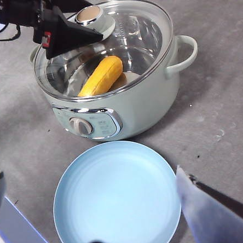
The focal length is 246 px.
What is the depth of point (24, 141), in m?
0.534
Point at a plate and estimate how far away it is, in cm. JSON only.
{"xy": [119, 197], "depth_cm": 39.5}
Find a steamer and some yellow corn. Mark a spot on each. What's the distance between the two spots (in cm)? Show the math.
Steamer: at (132, 115), depth ≈ 38.3 cm
Yellow corn: at (102, 75), depth ≈ 44.7 cm
Difference in the image plane ≈ 8.7 cm
Depth difference = 44.7 - 38.3 = 6.4 cm
Distance = √(difference in the image plane² + depth difference²) = √(8.7² + 6.4²) = 10.8 cm
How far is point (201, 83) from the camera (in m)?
0.472
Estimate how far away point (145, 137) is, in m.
0.447
